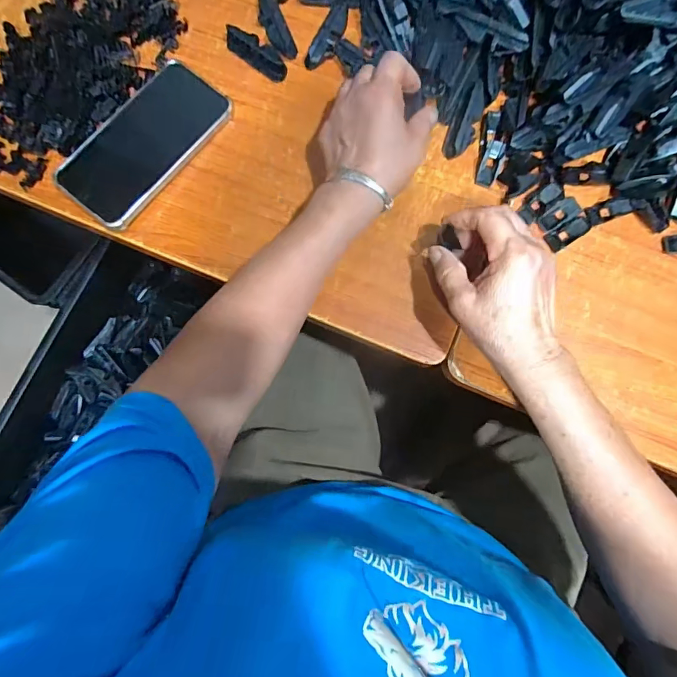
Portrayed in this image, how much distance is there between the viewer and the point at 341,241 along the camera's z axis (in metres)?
0.342

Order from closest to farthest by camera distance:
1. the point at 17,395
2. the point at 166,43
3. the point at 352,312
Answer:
the point at 352,312 < the point at 166,43 < the point at 17,395

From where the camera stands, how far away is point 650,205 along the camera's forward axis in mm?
397

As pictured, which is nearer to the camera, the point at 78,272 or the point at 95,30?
the point at 95,30

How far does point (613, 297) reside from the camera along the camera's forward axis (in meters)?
0.393

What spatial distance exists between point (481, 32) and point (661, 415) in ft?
1.237

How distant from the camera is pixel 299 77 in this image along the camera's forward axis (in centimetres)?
43.4

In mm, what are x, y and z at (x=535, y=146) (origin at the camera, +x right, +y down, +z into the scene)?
(181, -177, 401)

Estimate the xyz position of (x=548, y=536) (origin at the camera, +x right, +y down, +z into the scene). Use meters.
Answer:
(0.224, 0.210, 0.464)

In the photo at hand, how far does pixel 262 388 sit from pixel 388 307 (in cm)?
14.3

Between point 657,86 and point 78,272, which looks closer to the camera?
point 657,86

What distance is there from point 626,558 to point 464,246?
9.95 inches

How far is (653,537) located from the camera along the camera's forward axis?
0.908 feet

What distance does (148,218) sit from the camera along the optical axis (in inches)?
16.27

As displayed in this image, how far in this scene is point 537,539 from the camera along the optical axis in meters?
0.466

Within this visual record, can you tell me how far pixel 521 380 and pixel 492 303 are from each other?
0.193 ft

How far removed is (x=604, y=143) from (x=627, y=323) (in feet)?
0.532

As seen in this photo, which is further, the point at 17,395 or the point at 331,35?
the point at 17,395

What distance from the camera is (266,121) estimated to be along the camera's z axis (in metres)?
0.430

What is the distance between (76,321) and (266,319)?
0.556 m

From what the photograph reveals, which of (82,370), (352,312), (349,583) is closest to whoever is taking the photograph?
(349,583)

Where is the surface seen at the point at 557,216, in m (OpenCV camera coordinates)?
(0.201, -0.112, 0.401)

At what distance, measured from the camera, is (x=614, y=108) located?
0.381 m
